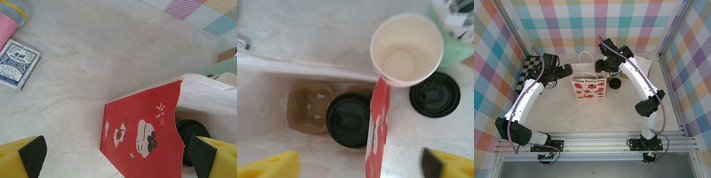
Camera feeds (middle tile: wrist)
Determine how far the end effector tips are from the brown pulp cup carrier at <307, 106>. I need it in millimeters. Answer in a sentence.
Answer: The straight-line distance between the gripper tips and the brown pulp cup carrier at <307, 106> is 314 mm.
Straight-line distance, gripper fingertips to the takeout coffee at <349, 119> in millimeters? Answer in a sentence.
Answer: The gap between the jaw tips and the takeout coffee at <349, 119> is about 149 mm.
